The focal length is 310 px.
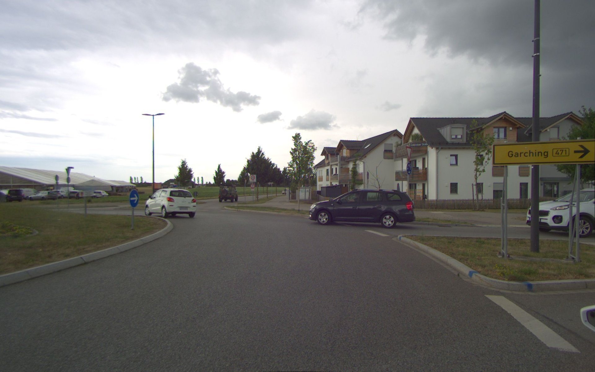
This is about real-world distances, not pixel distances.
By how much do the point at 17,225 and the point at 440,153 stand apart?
3333cm

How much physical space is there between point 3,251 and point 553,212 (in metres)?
15.2

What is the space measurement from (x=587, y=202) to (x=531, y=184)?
26.7 m

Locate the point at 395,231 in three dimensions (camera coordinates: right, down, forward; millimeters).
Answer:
(3332, 1447, 10585)

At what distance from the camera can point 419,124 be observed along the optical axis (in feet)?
116

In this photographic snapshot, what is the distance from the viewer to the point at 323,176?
60800 millimetres

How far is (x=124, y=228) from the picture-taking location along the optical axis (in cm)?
985

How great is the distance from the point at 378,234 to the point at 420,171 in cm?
2725

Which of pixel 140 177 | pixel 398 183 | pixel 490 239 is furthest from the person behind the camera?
pixel 398 183

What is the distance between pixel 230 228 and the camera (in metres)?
11.1

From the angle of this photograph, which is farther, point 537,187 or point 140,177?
point 537,187

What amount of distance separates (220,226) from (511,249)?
8991 millimetres

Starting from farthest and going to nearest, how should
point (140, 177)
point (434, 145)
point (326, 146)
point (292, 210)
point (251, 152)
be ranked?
point (326, 146) > point (251, 152) > point (434, 145) > point (292, 210) > point (140, 177)

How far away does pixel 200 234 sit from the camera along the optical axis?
371 inches

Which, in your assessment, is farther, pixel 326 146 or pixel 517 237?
pixel 326 146

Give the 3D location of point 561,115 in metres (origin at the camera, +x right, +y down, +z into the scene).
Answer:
(27.47, -7.29, 32.00)

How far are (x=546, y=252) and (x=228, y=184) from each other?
34910 millimetres

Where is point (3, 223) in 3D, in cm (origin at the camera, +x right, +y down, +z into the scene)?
(-789, 90, 813)

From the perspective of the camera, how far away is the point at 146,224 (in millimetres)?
11273

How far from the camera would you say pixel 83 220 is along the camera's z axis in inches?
417

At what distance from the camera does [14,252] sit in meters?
5.99

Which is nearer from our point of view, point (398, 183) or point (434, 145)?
point (434, 145)

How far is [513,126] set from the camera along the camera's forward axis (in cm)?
3312
